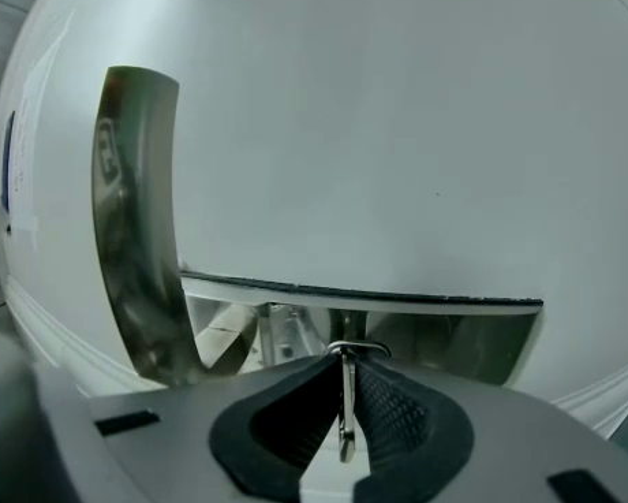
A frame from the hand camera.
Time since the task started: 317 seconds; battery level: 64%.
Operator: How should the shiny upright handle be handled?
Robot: Grip it firmly around its middle and pull steadily without scraping the shiny surface.
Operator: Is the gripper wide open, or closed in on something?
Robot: Closed in on something
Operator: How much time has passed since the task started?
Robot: 317 seconds
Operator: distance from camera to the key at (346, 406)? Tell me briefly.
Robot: From where the picture was taken, the key at (346, 406) is about 0.091 meters away.
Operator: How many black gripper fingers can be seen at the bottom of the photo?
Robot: Two
